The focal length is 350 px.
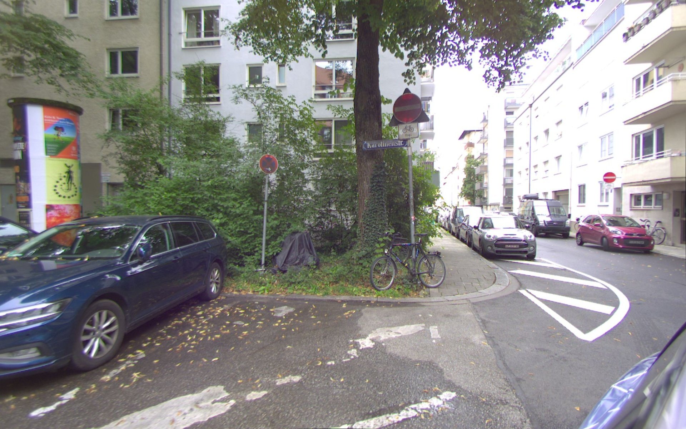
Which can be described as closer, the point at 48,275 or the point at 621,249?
the point at 48,275

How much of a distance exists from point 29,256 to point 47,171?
6.46 m

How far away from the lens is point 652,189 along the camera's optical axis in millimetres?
17072

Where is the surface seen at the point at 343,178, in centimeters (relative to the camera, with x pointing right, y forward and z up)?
(17, 1044, 92)

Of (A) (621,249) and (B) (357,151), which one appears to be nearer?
(B) (357,151)

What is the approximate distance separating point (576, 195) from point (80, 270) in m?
30.7

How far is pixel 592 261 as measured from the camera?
34.3ft

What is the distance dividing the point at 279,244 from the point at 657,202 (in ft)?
61.5

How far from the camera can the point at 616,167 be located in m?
20.8

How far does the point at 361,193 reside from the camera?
25.5 ft

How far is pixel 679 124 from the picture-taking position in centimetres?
1532

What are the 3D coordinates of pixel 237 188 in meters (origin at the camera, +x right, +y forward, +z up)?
(-2.38, 8.34, 0.49)

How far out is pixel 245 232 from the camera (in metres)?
7.93

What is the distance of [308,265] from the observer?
7.16 meters

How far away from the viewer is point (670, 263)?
10.4 meters

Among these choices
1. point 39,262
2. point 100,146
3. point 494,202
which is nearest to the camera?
point 39,262

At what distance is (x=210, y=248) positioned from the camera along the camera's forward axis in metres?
6.05

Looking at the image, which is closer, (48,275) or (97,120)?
(48,275)

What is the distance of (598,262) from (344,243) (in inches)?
289

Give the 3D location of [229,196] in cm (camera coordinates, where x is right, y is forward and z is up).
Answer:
(-256, 835, 31)

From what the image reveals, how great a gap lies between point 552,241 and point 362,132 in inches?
564

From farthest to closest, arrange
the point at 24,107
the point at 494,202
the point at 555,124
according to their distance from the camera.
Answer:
the point at 494,202 → the point at 555,124 → the point at 24,107

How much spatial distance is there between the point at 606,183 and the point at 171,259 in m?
26.4
